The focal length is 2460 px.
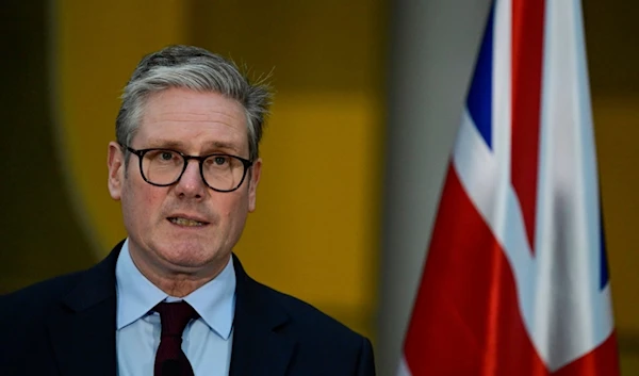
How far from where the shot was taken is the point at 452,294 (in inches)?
213

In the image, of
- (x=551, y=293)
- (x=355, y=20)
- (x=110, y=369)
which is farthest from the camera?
(x=355, y=20)

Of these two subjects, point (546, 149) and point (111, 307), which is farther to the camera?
point (546, 149)

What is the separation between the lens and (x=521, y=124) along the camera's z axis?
543cm

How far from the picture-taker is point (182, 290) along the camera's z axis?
14.4ft

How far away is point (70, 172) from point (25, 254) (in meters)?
0.32

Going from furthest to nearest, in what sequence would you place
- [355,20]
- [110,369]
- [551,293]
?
[355,20] → [551,293] → [110,369]

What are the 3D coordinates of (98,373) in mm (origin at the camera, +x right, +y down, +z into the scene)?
(-375, 315, 4176)

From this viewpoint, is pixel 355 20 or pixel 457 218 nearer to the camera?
pixel 457 218

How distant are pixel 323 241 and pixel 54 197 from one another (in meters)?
0.91

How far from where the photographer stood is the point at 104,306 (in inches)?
172

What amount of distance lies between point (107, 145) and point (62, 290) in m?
3.71

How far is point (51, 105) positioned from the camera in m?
8.22

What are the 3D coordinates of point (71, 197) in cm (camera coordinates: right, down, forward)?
(-82, 3, 819)

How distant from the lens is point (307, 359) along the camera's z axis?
14.7ft

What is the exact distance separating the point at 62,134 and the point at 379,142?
1066mm

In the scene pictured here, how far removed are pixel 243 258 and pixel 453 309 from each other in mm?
2761

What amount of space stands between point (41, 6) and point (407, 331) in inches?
121

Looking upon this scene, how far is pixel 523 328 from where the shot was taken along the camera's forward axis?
5.33 m

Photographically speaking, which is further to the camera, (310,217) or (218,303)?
(310,217)

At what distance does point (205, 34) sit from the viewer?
8.14 meters

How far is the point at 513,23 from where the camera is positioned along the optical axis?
5.50 m

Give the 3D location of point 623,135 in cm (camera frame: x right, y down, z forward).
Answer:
(98, -17, 789)
